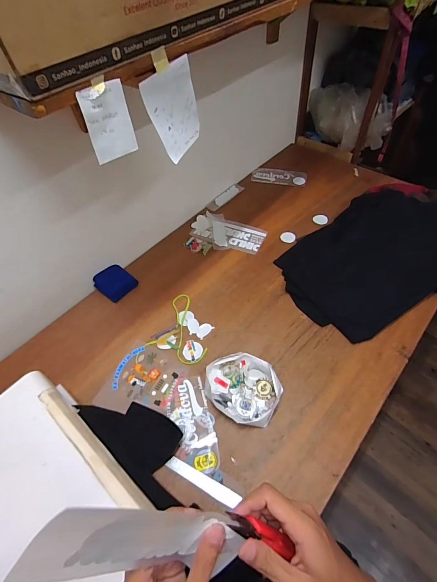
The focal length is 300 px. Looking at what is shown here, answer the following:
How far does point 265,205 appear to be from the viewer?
1285 millimetres

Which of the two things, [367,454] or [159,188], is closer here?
[159,188]

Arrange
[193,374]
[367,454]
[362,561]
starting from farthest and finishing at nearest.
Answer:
[367,454] > [362,561] > [193,374]

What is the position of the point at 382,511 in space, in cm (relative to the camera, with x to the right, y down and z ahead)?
(68.7, 92.3, 126.8)

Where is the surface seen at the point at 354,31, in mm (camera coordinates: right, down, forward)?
(635, -1210, 1412)

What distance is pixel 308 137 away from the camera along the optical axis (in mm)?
1537

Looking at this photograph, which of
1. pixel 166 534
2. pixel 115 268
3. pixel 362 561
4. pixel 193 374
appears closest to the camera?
pixel 166 534

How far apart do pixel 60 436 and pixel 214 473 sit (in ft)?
1.143

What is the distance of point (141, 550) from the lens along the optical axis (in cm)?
24.3

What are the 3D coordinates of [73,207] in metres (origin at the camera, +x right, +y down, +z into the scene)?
(-0.435, -0.249, 0.908)

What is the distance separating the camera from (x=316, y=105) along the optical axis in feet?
4.796

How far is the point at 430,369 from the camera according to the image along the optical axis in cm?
159.8

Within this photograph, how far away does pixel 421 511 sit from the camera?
1.268 m

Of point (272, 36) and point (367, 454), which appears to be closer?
point (272, 36)

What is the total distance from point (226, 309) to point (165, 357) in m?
0.240

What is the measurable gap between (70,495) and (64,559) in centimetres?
44.1

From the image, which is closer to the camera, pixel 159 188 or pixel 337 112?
pixel 159 188

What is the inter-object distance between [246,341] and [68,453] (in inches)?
20.18

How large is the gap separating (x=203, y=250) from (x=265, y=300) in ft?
1.027

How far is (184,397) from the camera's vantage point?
817 mm

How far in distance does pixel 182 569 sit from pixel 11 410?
538 mm

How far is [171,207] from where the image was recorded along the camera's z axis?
116.4 cm

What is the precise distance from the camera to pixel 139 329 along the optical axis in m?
0.949
